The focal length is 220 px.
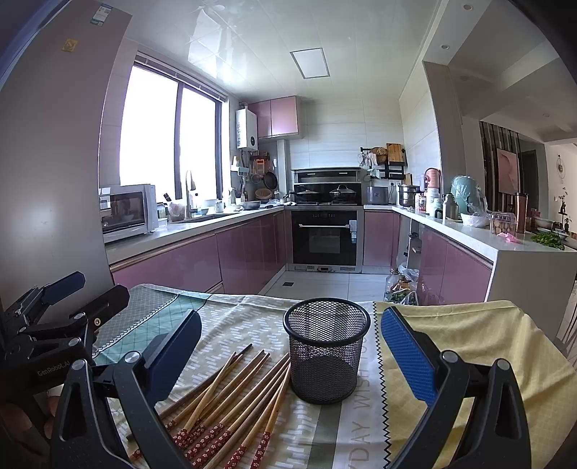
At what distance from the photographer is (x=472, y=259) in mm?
594

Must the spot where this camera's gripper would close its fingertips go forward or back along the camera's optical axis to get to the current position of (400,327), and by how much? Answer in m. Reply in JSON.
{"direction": "back", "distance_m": 0.040}

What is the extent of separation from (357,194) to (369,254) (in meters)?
0.74

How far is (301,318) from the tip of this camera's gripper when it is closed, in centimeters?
12.3

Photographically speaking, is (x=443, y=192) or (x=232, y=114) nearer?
(x=443, y=192)

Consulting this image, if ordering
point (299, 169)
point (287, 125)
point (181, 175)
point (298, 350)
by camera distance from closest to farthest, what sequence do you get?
1. point (298, 350)
2. point (181, 175)
3. point (287, 125)
4. point (299, 169)

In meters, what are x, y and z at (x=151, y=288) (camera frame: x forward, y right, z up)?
(0.514, -0.376, -0.104)

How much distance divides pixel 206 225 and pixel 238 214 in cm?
52.0

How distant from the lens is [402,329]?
87 mm

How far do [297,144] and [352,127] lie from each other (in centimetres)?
81.1

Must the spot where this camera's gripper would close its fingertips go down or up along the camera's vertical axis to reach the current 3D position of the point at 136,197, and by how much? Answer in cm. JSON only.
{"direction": "up", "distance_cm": 28.7}

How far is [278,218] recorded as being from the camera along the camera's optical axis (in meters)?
2.49

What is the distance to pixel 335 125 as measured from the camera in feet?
8.62

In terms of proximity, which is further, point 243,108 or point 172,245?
point 243,108

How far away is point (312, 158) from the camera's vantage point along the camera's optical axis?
2.83 meters

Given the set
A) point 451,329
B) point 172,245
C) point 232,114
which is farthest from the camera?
point 232,114

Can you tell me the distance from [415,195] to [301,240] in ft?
4.51

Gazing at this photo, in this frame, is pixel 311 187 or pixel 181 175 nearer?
pixel 181 175

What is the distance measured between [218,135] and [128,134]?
1.33 m

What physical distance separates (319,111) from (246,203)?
1.72 m

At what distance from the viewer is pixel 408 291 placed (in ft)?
4.34

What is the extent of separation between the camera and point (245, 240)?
1.68m

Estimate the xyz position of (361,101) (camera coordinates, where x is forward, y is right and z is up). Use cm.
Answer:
(243.0, 99.7, 203.3)

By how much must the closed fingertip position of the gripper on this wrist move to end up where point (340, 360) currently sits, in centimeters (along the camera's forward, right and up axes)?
(5.7, 4.7, -6.8)

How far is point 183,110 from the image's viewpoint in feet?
5.50

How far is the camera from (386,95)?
2193mm

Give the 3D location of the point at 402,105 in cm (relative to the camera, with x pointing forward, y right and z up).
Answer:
(215.6, 148.3, 187.9)
